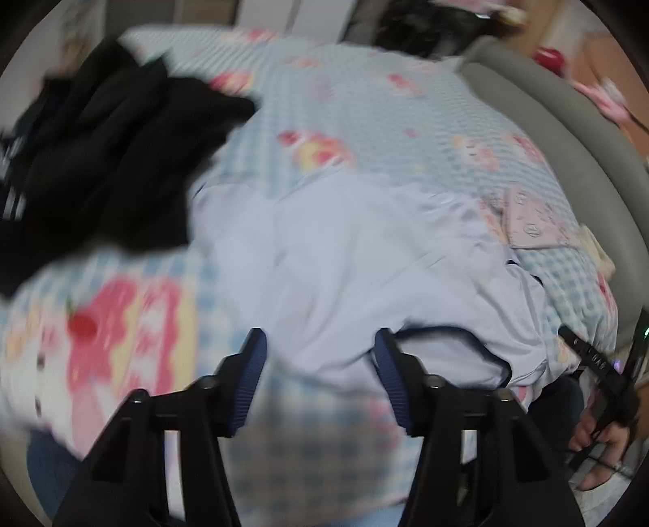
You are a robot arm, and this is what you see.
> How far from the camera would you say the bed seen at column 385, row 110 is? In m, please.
About 0.49 m.
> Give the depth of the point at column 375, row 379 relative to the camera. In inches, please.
About 8 in.
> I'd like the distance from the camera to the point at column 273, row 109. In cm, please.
About 36 cm.
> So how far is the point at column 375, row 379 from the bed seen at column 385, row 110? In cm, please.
About 56 cm.
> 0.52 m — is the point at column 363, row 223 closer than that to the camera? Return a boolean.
True
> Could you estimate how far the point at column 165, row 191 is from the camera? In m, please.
About 0.19 m.
